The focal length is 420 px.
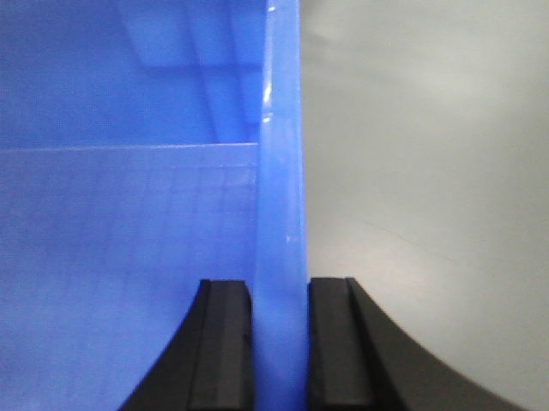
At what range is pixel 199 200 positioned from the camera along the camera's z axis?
12.93 inches

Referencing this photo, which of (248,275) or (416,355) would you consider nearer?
(416,355)

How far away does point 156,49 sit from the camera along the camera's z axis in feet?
0.77

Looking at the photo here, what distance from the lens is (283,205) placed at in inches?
4.11

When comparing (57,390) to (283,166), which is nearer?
(283,166)

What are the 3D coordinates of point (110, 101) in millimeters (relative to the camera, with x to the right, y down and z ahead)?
(-103, -60, 272)

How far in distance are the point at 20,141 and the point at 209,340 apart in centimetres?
31.8

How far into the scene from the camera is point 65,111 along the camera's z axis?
0.29 metres

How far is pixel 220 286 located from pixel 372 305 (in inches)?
1.49

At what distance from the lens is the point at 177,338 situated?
0.09 metres

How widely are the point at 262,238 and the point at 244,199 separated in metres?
0.23

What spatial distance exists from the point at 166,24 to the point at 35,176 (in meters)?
0.20

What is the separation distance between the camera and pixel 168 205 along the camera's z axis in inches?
12.40

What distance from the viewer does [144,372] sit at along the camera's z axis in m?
0.27

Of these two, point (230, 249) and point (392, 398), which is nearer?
point (392, 398)

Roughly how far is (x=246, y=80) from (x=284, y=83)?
0.15m

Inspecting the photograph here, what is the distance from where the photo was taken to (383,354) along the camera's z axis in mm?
73

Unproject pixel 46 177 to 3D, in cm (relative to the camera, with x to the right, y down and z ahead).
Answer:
(-18.5, -1.4, 35.1)

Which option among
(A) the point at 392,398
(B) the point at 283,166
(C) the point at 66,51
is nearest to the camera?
(A) the point at 392,398

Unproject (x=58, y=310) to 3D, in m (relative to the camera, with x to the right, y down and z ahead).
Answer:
(-0.139, 0.077, 0.280)

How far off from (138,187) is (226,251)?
0.08m

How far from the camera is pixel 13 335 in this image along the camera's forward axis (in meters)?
0.28

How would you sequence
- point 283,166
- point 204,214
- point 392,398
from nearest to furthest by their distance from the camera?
1. point 392,398
2. point 283,166
3. point 204,214
